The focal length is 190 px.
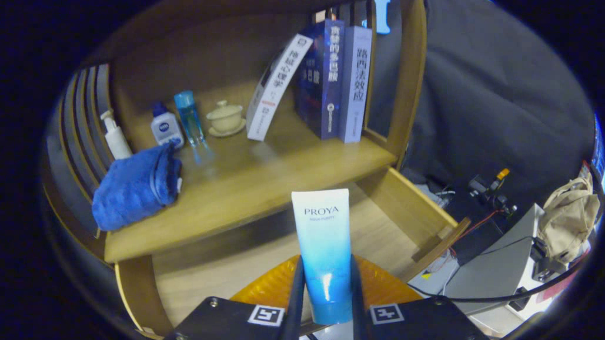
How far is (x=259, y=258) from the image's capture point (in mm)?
281

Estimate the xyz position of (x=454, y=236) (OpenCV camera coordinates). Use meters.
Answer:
(0.193, 0.096, 0.175)

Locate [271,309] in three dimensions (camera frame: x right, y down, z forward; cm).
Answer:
(-1.7, 6.8, 6.2)

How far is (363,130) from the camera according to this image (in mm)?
361

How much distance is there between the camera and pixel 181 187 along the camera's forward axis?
275 millimetres

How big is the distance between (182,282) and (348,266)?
311 mm

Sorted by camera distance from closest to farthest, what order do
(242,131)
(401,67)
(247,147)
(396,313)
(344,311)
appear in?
(396,313) → (344,311) → (401,67) → (247,147) → (242,131)

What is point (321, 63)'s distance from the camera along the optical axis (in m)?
0.271

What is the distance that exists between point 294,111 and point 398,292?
20.07 inches

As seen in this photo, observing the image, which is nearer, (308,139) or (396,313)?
(396,313)

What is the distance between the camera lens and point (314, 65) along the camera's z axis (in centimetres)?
29.9

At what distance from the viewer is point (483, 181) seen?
0.669m

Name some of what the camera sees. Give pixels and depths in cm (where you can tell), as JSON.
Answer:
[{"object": "pale wooden drawer", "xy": [372, 214], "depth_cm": 34.0}, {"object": "flat wooden countertop", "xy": [266, 179], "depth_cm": 27.7}, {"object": "white pump bottle", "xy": [115, 138]}, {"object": "blue cap", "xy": [159, 110]}, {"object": "soft plastic tube", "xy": [323, 248], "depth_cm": 12.2}, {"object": "orange ribbed translucent tray", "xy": [383, 284], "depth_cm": 8.3}]

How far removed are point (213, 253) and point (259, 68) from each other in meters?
0.487

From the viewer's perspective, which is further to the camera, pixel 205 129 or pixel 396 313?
pixel 205 129

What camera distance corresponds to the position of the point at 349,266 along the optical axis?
0.120 m

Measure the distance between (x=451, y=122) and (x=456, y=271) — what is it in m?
0.905

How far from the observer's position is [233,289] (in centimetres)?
23.1
